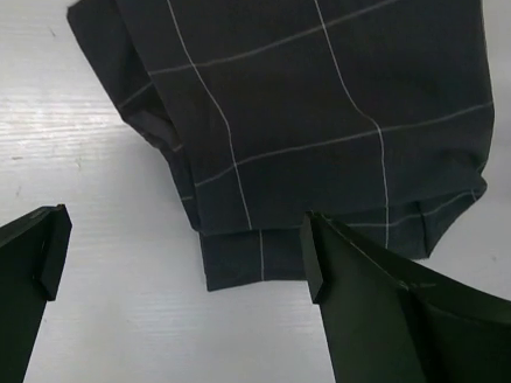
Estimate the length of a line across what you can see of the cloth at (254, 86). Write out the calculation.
Physical size ≈ 27.2 cm
Endpoints: (104, 86), (490, 86)
Size in the image = 490 − 104 = 386 px
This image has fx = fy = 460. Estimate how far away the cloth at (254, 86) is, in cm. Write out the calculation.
Distance = focal length × physical size / size in the image = 460 × 27.2 / 386 = 32.4 cm
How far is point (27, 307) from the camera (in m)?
0.125
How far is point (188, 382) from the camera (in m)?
0.373
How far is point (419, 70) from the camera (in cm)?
30.9
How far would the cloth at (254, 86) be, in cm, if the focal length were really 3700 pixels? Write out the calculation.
Distance = focal length × physical size / size in the image = 3700 × 27.2 / 386 = 260.7 cm
